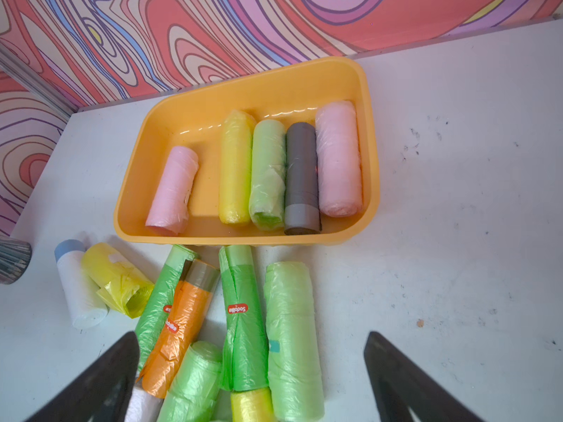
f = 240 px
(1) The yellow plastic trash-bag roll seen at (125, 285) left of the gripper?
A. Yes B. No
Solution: A.
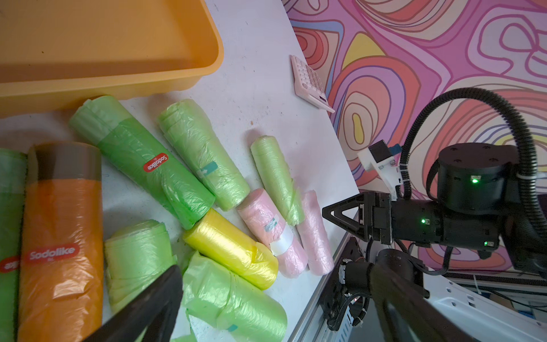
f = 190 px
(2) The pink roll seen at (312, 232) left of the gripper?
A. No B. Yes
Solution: A.
